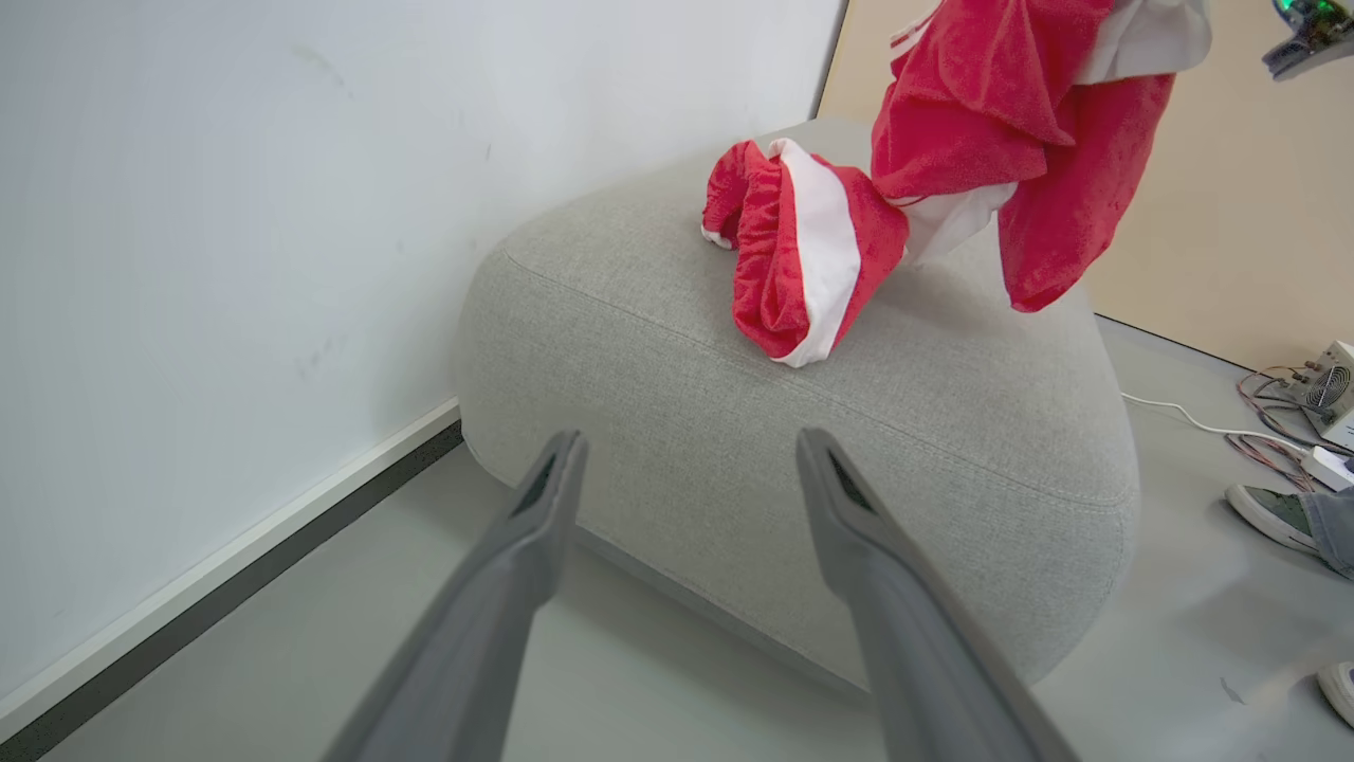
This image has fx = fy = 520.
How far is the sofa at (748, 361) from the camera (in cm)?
38.3
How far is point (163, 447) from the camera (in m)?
0.372
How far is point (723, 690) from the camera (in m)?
0.498
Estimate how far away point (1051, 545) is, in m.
0.313
